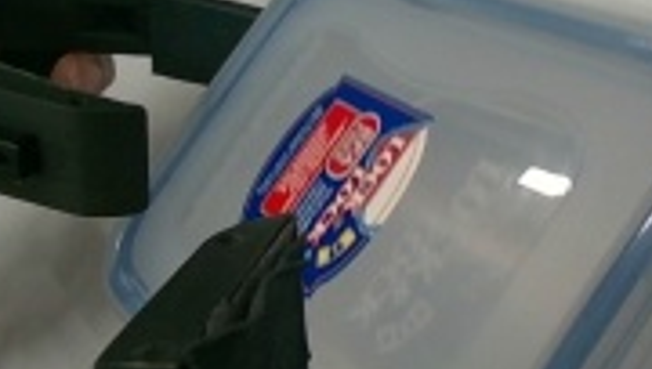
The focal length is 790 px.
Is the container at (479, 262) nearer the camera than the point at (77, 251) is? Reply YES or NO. YES
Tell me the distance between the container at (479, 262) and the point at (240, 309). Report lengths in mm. 44 mm
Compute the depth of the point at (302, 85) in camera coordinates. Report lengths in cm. 16.4 cm
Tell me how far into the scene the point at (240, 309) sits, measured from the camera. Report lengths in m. 0.080 m
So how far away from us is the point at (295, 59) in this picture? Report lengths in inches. 6.7 in
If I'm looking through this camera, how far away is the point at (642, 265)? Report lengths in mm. 95 mm
